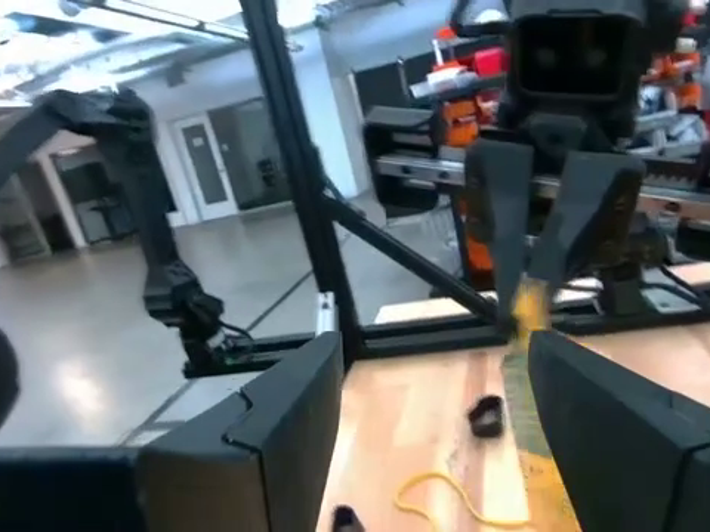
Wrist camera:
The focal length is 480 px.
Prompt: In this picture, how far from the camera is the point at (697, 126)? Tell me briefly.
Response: Estimated at 1.79 m.

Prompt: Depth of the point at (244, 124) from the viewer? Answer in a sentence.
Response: I'd estimate 5.34 m.

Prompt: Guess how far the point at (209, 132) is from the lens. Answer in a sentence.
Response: Its depth is about 5.39 m.

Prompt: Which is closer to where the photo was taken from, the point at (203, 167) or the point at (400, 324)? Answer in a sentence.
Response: The point at (400, 324) is in front.

